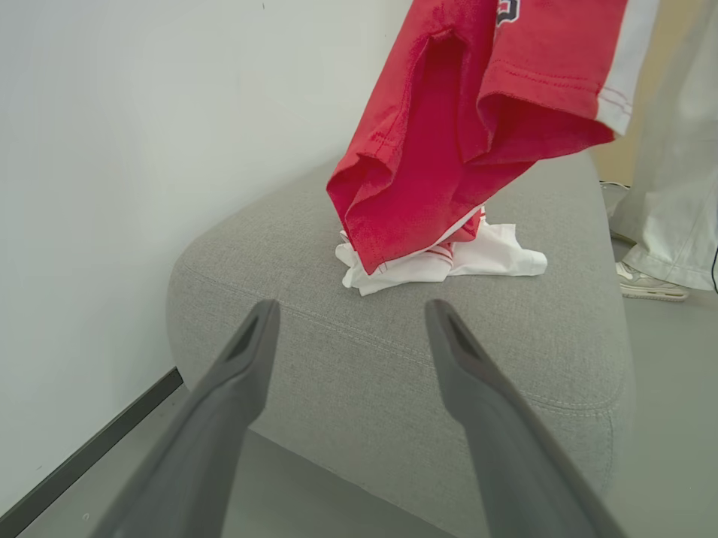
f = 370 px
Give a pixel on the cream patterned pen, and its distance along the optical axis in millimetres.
Cream patterned pen not visible
Find the seat. Give the pixel, then the depth in millimetres.
(406, 359), 339 mm
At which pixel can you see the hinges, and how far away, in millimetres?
Not in the image
